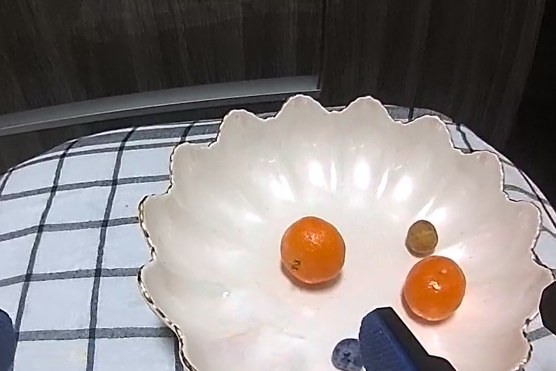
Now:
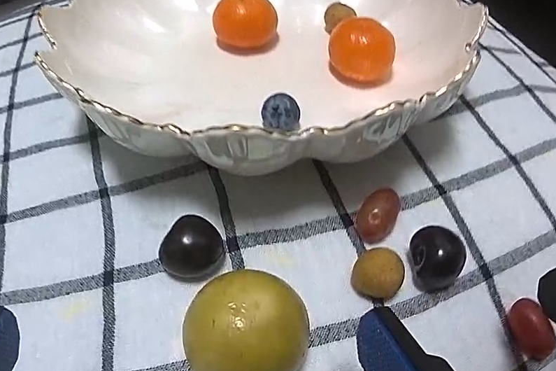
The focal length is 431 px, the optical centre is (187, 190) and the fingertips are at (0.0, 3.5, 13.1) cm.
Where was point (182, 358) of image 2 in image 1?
out of view
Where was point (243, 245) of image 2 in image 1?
out of view
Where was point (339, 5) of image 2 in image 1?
[424, 223]
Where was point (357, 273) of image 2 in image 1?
out of view
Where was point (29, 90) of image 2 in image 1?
[117, 256]
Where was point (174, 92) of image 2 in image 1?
[259, 302]
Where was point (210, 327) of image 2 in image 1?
out of view
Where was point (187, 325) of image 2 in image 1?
out of view
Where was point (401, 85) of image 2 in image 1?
[462, 328]
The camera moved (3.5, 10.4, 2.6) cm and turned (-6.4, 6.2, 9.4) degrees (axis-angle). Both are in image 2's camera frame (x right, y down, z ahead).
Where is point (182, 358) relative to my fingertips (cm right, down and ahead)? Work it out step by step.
Match in image 1: out of view, so can't triangulate
Depth by eye ≈ 17.2 cm
Right of the camera ≈ -0.2 cm
Down from the camera ≈ 7.1 cm
Offset = (right, down, depth) - fingertips = (-0.2, 7.1, 17.2) - (0.0, 3.5, 13.1) = (-0.2, 3.6, 4.1) cm
Between the fingers? no
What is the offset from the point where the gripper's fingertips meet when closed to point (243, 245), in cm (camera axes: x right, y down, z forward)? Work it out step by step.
Match in image 1: out of view, so can't triangulate
Depth by eye ≈ 20.5 cm
Right of the camera = (x - centre x) · depth / focal length = (243 - 187) · 20.5 / 431 = 2.7 cm
Down from the camera = (y - centre y) · depth / focal length = (245 - 190) · 20.5 / 431 = 2.6 cm
Offset = (right, down, depth) - fingertips = (2.7, 2.6, 20.5) - (0.0, 3.5, 13.1) = (2.7, -0.9, 7.4) cm
Between the fingers? no
